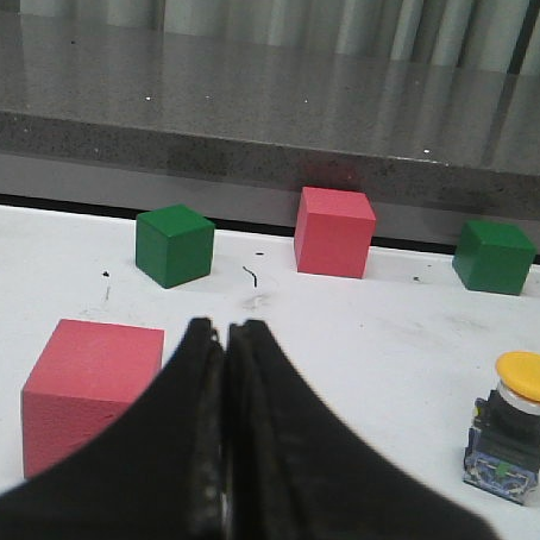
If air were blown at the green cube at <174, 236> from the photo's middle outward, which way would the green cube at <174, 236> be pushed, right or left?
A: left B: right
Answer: A
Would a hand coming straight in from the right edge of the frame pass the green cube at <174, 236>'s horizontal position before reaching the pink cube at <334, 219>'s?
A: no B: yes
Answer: A
